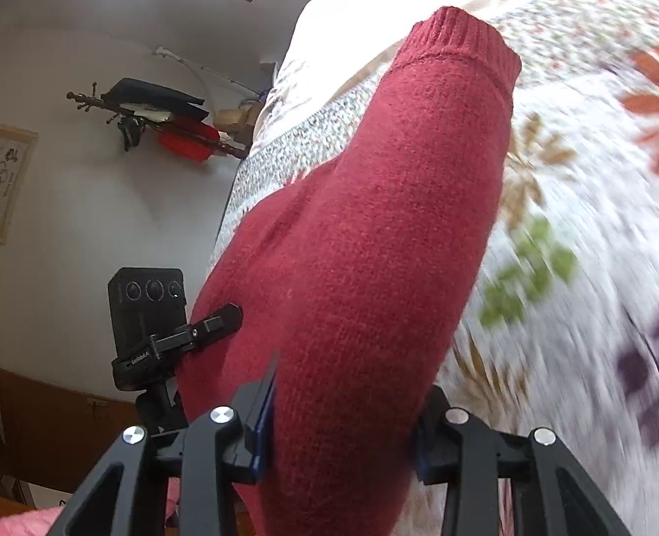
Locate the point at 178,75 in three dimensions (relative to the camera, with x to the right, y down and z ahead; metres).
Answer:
(-1.293, -1.660, 1.985)

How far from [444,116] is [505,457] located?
0.123 metres

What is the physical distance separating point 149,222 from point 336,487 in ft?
8.061

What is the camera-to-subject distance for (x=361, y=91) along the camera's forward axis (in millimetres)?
492

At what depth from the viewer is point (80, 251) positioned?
169.0 centimetres

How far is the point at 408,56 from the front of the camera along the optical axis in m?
0.126

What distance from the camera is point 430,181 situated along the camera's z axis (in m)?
0.101

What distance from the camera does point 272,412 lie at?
93mm

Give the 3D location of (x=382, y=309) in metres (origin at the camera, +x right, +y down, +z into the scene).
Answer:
(0.016, 0.013, 0.092)

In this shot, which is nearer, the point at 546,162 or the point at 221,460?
the point at 221,460

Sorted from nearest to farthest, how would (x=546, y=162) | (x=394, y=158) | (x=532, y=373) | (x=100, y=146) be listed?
(x=394, y=158), (x=532, y=373), (x=546, y=162), (x=100, y=146)

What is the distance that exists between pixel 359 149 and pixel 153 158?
2.498 meters

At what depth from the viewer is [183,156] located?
2.065 meters

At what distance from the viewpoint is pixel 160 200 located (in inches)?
82.51

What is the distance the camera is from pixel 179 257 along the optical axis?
223.0 cm

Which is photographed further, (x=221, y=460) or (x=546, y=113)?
(x=546, y=113)

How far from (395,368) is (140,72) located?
2817 mm

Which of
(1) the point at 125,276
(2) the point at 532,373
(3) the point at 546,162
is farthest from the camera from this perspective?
(1) the point at 125,276

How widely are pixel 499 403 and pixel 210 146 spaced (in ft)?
7.941

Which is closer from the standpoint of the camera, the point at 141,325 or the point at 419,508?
the point at 419,508

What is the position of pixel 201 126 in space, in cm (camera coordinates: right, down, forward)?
(-96.6, -106.9, 197.3)

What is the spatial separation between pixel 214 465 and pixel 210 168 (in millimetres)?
2638

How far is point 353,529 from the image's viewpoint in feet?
0.262
